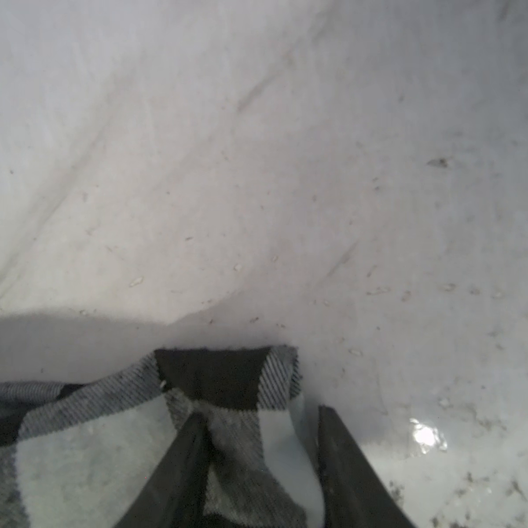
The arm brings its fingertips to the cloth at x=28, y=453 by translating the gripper 0.071 metres to the left, 0.005 metres down and 0.004 metres back.
